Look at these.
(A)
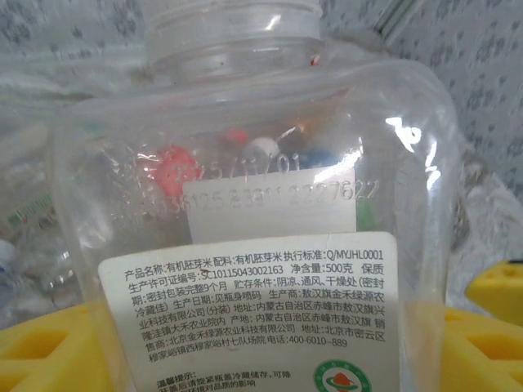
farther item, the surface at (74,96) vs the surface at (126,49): surface at (126,49)
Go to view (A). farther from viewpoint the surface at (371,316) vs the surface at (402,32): surface at (402,32)
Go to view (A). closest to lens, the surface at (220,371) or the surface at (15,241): surface at (220,371)
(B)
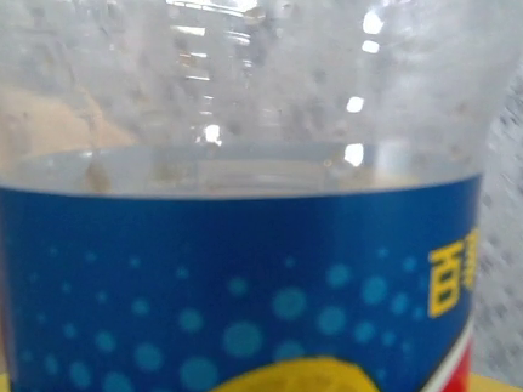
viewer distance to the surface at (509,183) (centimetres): 46.5
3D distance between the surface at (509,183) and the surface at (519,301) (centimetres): 17.7
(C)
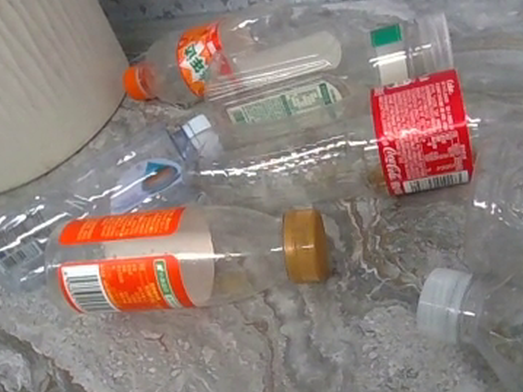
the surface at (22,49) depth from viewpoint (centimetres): 43.0
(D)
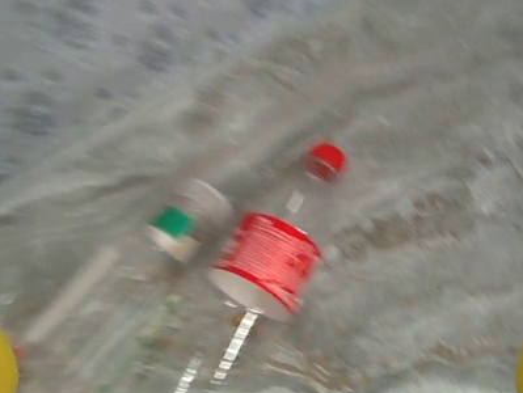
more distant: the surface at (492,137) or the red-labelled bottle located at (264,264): surface at (492,137)
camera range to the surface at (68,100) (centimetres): 41.8
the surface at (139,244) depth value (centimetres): 39.1
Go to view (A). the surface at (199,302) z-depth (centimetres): 6.1
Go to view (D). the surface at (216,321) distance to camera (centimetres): 36.4
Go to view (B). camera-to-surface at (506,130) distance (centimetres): 43.2
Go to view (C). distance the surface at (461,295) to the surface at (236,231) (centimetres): 12.1
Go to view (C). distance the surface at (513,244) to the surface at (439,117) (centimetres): 8.5
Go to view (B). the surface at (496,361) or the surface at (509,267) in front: surface at (509,267)
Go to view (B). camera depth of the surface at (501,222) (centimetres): 49.4
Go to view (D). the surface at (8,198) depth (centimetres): 40.9
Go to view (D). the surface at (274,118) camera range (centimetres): 44.8
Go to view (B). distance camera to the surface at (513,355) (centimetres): 62.2
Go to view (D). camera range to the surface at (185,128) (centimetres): 44.2
